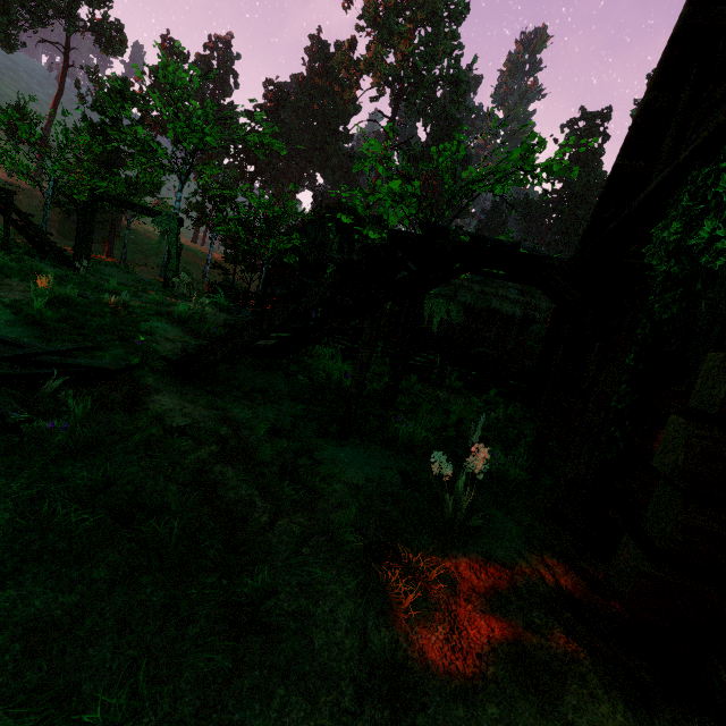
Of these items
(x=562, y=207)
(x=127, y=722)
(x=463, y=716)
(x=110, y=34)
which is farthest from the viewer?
(x=562, y=207)

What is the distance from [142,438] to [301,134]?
67463 mm

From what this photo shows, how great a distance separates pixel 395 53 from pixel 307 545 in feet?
193

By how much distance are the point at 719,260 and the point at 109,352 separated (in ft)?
21.2

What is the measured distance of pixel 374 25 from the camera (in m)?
47.2

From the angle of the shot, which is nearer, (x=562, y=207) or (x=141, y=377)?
(x=141, y=377)

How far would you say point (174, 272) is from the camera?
748 inches

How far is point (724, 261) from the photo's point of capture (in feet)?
8.56

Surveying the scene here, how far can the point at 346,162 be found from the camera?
61.0 m

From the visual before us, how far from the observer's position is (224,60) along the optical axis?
55.2 metres

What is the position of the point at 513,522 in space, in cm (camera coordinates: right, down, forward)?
(124, 132, 300)

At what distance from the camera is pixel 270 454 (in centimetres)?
308

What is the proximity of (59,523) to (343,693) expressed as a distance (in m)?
1.77

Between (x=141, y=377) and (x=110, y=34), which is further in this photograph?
(x=110, y=34)

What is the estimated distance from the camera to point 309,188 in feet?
215

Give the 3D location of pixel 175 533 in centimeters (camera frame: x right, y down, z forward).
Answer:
(-106, 97, 206)

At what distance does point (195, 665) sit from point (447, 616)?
4.27ft

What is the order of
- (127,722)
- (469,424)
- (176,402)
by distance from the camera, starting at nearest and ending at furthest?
(127,722) < (176,402) < (469,424)

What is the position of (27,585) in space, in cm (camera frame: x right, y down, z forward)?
(-159, 106, 172)

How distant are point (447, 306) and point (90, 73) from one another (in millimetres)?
50030

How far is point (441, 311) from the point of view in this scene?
20.5m

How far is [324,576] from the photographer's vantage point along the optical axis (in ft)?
6.74

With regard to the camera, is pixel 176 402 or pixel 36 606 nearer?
pixel 36 606
